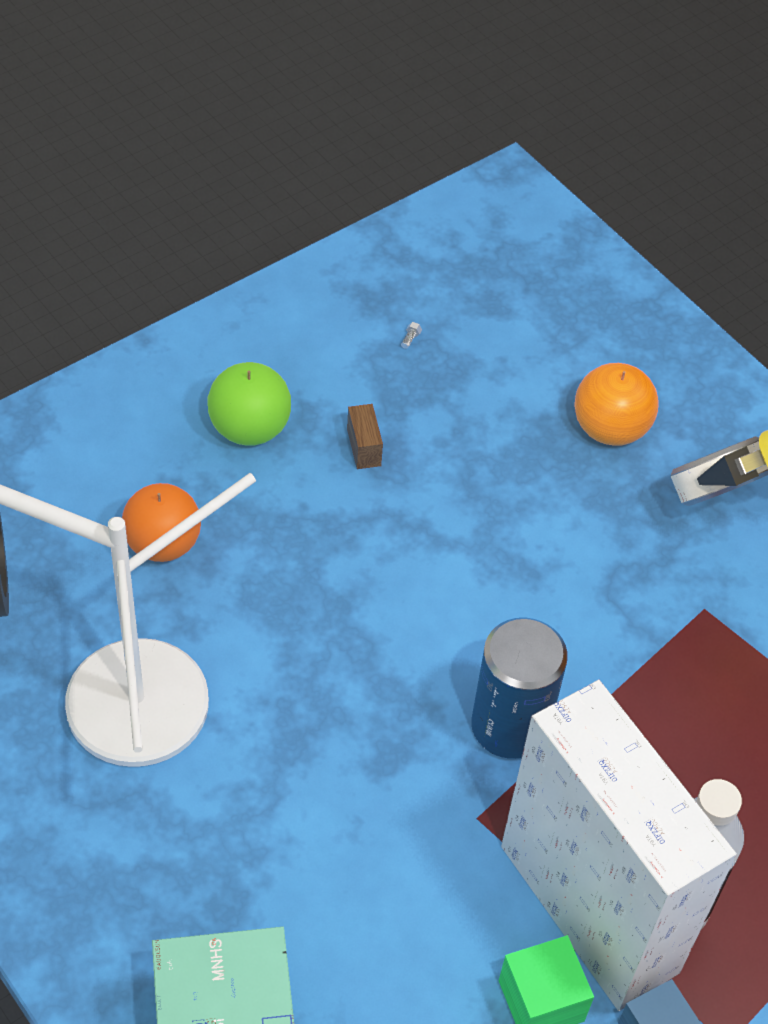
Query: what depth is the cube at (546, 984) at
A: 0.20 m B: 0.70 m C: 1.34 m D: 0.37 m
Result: C
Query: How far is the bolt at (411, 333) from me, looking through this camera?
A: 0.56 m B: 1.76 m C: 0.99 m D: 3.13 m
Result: B
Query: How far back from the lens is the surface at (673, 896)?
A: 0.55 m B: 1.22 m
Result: B
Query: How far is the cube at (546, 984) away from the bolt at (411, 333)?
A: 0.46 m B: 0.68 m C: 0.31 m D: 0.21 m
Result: B
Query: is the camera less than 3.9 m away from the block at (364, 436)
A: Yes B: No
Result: A
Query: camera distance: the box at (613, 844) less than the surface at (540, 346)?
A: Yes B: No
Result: A
